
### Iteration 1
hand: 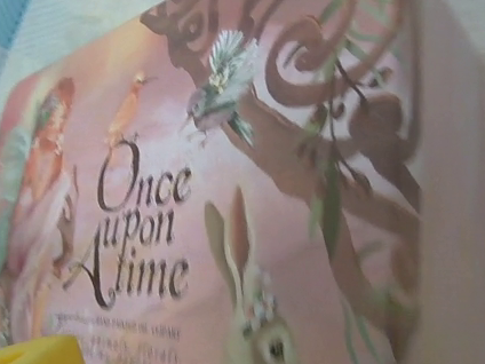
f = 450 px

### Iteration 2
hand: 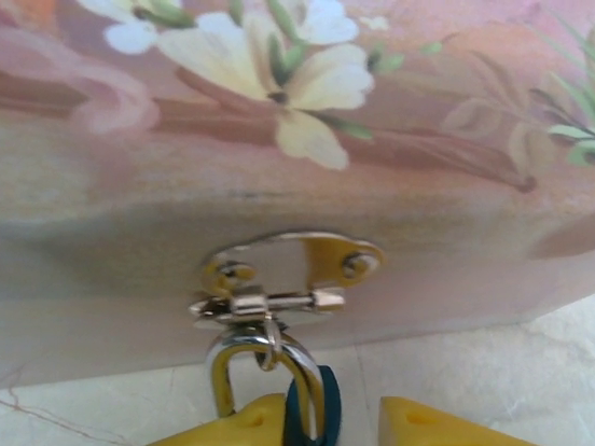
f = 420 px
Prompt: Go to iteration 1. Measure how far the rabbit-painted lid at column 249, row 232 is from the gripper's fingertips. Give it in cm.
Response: 3.6 centimetres

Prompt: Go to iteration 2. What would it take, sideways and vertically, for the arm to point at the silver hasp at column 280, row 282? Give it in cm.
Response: Left: 0.8 centimetres, up: 4.2 centimetres

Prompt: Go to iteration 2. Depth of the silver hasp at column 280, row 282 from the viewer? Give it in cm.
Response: 6.2 centimetres

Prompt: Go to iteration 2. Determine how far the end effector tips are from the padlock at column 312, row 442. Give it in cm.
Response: 1.7 centimetres

